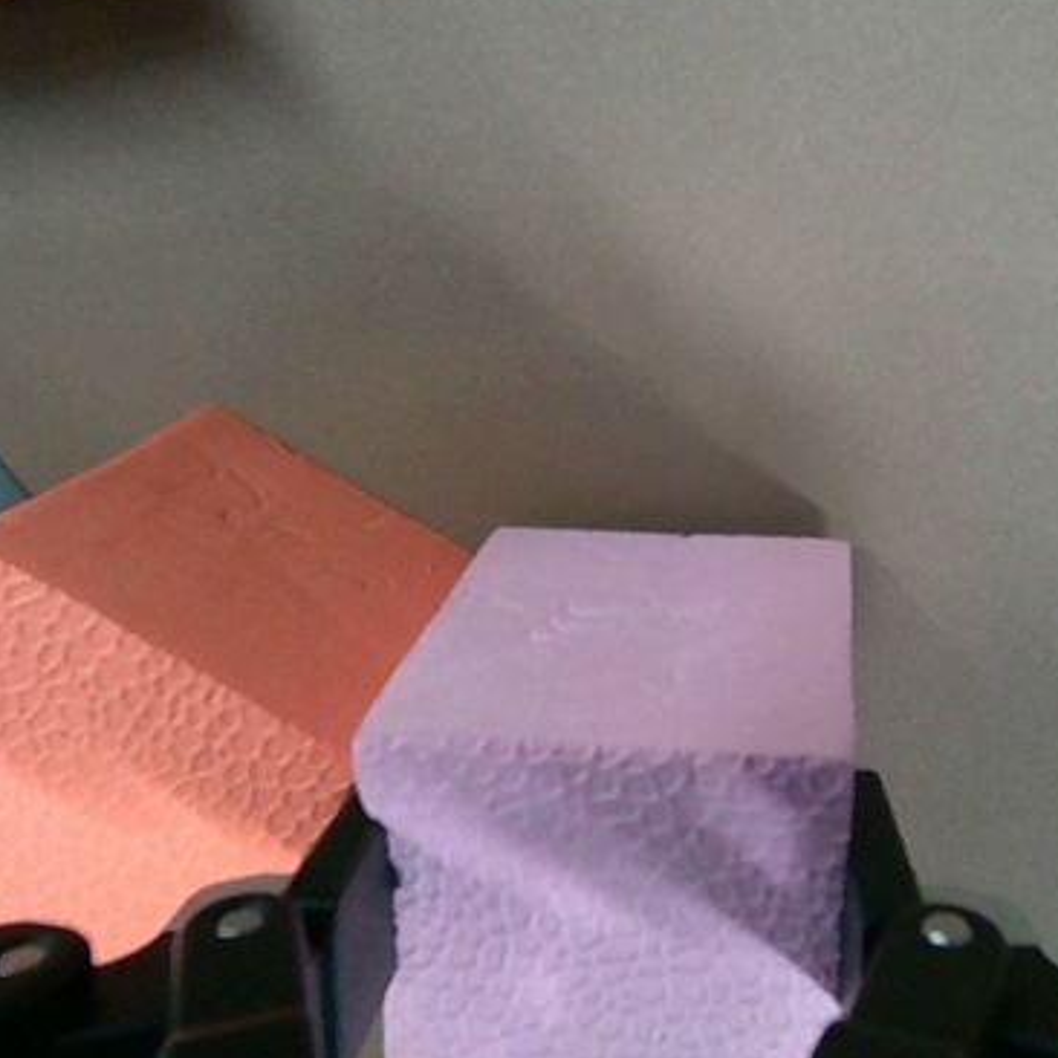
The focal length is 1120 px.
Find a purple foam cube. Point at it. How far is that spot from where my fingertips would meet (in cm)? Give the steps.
Where the fingertips would meet: at (623, 858), depth ≈ 16.4 cm
Purple foam cube: at (605, 755), depth ≈ 12.6 cm
Ahead = object depth - fingertip depth = 12.6 - 16.4 = -3.8 cm
Right of the fingertips ≈ 0.0 cm
Down from the fingertips ≈ -2.6 cm
Distance = √(ahead² + right² + down²) = √((-3.8)² + 0.0² + (-2.6)²) = 4.6 cm
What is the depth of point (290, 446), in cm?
20.2
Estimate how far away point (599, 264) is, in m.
0.184
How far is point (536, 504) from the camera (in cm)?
19.8
